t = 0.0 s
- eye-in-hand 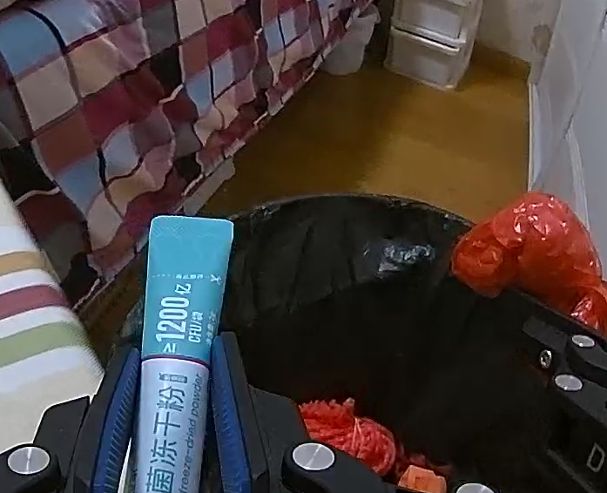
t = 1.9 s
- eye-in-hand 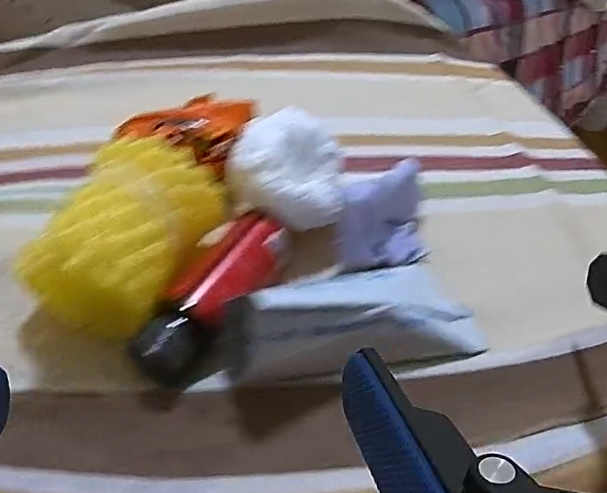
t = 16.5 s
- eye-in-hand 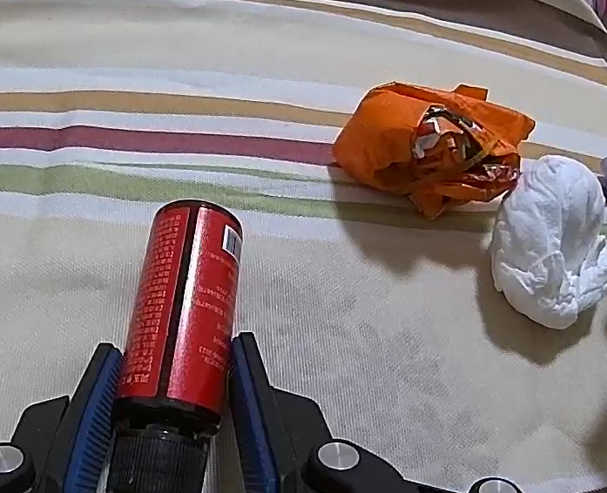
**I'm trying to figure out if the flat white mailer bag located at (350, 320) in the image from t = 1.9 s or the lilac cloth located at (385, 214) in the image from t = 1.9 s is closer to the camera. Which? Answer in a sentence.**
Measured from the camera, the closer of the flat white mailer bag located at (350, 320) in the image from t = 1.9 s and the lilac cloth located at (385, 214) in the image from t = 1.9 s is the flat white mailer bag.

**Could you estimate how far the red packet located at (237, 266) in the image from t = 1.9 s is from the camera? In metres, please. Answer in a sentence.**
The red packet located at (237, 266) in the image from t = 1.9 s lies at roughly 0.174 m from the camera.

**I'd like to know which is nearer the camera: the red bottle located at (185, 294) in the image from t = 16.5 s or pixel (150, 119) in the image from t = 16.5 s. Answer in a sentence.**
Weighing the red bottle located at (185, 294) in the image from t = 16.5 s against pixel (150, 119) in the image from t = 16.5 s for camera distance, the nearer is the red bottle located at (185, 294) in the image from t = 16.5 s.

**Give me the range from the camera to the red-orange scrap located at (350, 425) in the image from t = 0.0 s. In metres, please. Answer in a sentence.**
From the lens, the red-orange scrap located at (350, 425) in the image from t = 0.0 s is about 0.326 m away.

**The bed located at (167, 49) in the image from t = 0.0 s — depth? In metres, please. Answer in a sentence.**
The camera depth at the bed located at (167, 49) in the image from t = 0.0 s is 0.613 m.

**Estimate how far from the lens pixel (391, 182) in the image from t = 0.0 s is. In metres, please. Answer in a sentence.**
Pixel (391, 182) in the image from t = 0.0 s sits 1.327 m from the camera.

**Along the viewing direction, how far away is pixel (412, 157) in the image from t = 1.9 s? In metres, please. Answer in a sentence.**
The image puts pixel (412, 157) in the image from t = 1.9 s at a depth of 0.268 m.

